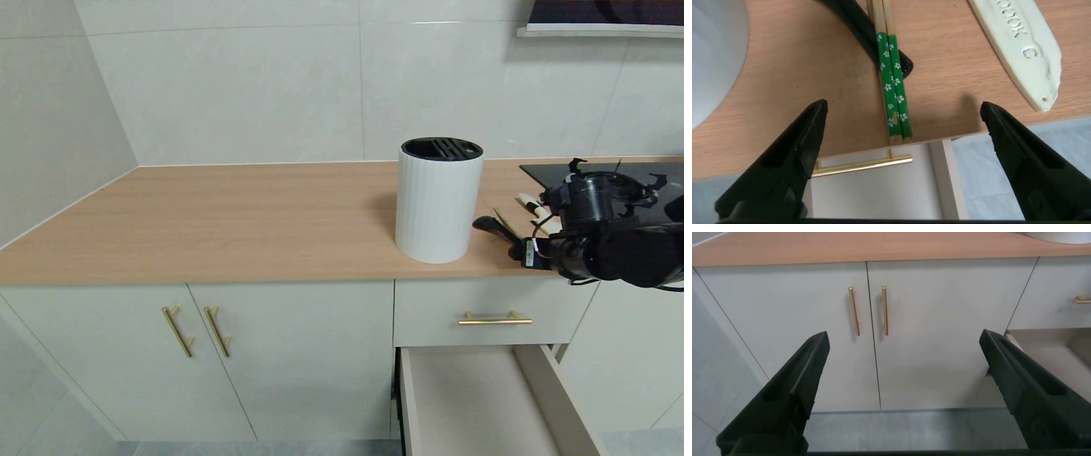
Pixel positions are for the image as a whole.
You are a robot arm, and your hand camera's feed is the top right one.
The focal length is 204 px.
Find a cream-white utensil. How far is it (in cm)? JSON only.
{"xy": [1022, 50], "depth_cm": 14.7}
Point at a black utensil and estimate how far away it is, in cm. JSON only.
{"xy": [866, 31], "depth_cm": 14.6}
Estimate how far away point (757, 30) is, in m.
0.161
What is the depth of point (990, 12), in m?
0.159
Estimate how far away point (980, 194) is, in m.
0.784
